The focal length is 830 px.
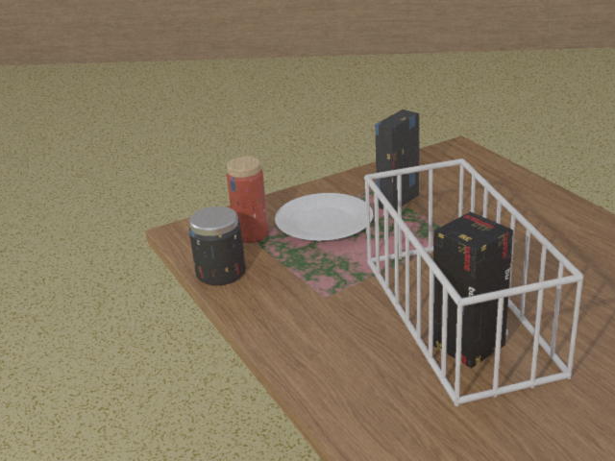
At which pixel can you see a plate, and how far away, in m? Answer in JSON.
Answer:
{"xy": [323, 216], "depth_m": 1.543}

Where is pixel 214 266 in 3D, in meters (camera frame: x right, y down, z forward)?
(-0.149, 0.058, 1.342)

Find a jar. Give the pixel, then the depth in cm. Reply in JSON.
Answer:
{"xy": [248, 197], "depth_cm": 143.1}

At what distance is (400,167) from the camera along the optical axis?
4.983 feet

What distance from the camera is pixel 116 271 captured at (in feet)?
8.65

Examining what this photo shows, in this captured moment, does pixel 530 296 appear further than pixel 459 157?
No

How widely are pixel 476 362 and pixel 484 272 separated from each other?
0.14 metres

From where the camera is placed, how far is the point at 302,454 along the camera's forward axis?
1.89 m

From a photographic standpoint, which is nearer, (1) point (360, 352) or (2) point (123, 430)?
(1) point (360, 352)

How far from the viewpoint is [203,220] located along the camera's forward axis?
1.34 meters

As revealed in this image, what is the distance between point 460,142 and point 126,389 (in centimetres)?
105.0

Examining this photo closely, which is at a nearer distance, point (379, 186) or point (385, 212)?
point (385, 212)

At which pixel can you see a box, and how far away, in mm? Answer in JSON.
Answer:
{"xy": [398, 155], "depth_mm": 1502}

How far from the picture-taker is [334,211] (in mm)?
1556

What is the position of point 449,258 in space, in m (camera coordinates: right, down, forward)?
(0.188, 0.038, 1.093)

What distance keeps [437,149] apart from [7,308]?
1.43 m

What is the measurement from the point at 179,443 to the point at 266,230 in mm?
717

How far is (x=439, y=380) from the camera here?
3.691 ft

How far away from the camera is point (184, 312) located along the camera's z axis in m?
2.41

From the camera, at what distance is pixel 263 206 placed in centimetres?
145.9
